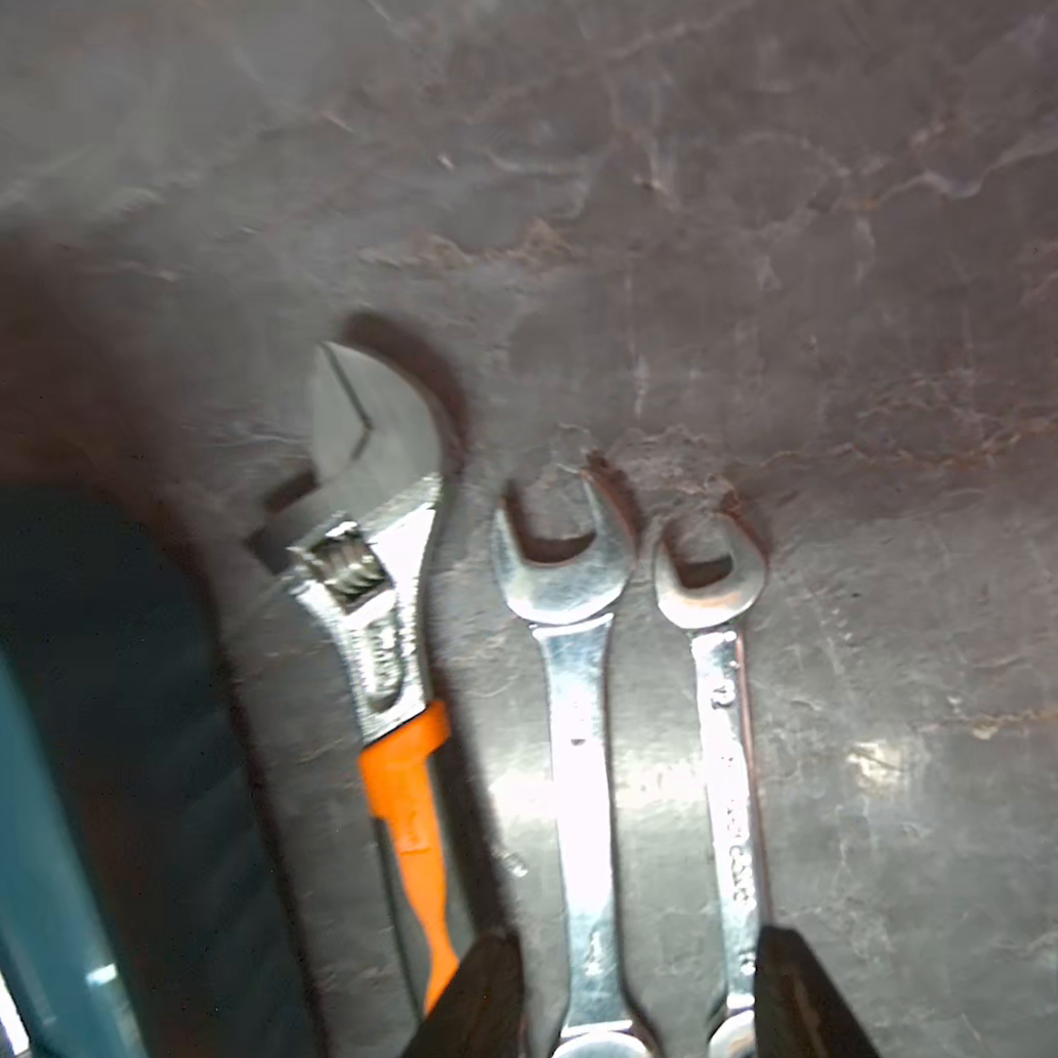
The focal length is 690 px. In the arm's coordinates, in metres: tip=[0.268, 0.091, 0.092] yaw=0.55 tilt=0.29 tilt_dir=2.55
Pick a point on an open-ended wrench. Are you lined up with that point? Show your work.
Open-ended wrench: pixel (561, 596)
Where the gripper would land: (673, 728)
Gap right in the image ≈ -0.028 m
Gap up in the image ≈ 0.033 m
Image right, in the arm's axes = (cos(yaw), sin(yaw)) = (cos(0.55), sin(0.55)) = (0.853, 0.523)
Image up, in the arm's axes = (-sin(yaw), cos(yaw)) = (-0.523, 0.853)
Move = gap right × image right + gap up × image up = -0.028 × (0.853, 0.523) + 0.033 × (-0.523, 0.853) = (-0.041, 0.014) m
Goal = tip + move = (0.268, 0.091) + (-0.041, 0.014) = (0.227, 0.105) m
Distance to move = √((-0.041)² + 0.014²) = 0.043 m
Lined up (within 0.02 m)? 0.043 ≥ 0.02, so no
